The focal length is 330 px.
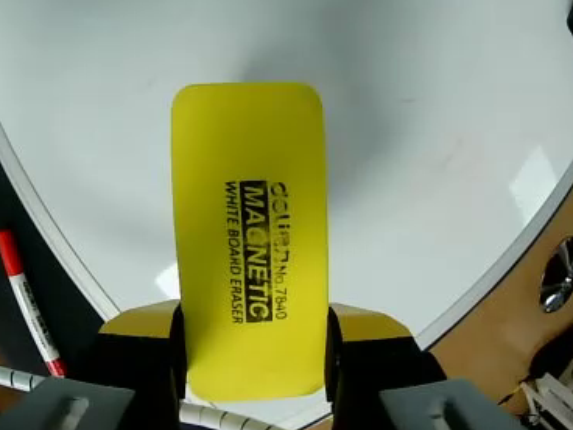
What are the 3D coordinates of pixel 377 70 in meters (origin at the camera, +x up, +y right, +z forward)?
(0.091, 0.061, 0.193)

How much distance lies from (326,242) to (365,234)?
0.120m

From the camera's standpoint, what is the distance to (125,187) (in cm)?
19.3

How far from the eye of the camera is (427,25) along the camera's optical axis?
0.189m

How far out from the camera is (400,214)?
0.691 feet

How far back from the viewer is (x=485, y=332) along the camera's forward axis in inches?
9.88

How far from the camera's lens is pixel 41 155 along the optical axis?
184 mm

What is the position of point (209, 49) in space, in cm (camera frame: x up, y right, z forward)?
(10.3, -4.7, 18.2)

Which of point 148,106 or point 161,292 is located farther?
point 161,292

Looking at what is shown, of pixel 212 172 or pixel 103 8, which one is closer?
pixel 212 172

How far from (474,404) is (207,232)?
8.2 centimetres

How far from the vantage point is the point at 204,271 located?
91mm

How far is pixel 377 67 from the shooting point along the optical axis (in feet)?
0.631

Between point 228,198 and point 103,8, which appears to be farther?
point 103,8

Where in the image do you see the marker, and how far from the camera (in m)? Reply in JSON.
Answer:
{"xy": [25, 298], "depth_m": 0.198}

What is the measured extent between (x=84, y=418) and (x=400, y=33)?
246 millimetres

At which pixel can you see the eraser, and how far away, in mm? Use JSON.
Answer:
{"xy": [248, 228], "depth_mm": 93}

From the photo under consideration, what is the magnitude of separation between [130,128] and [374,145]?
157 millimetres

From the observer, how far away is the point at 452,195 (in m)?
0.212
